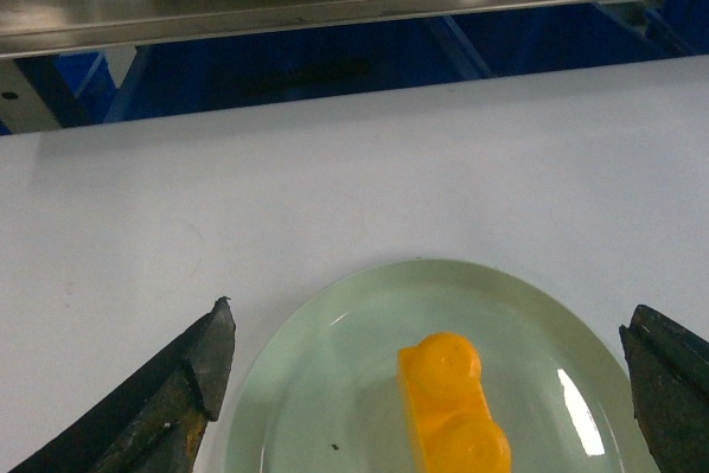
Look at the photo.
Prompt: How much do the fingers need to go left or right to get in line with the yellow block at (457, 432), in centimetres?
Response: right by 1.8 centimetres

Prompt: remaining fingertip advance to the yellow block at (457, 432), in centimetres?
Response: 3.1 centimetres

